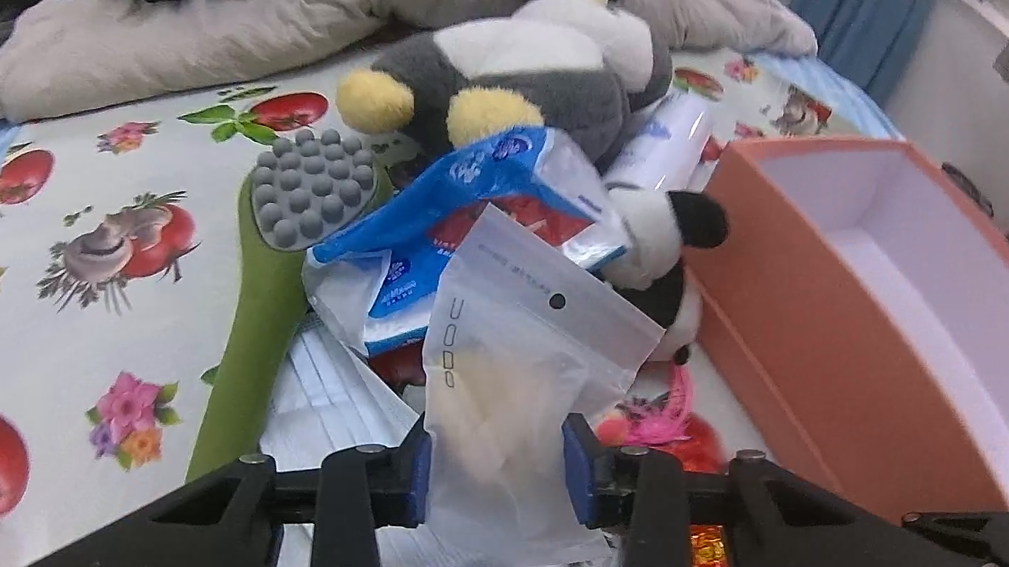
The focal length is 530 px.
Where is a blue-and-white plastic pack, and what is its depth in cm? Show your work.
Position in the image: (368, 278)
Edges: (308, 296), (601, 180)
Span in pixels = sqrt((601 - 308)^2 + (296 - 180)^2) = 315 px
True span ≈ 16.4 cm
Depth = focal length * true span / span in pixels = 530 * 16.4 / 315 = 27.6 cm
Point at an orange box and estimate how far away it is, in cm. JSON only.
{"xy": [884, 335], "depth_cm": 21.2}
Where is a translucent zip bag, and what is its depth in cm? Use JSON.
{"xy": [530, 341], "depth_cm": 16.5}
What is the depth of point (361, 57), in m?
0.481
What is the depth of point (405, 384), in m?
0.262
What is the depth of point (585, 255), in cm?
25.2
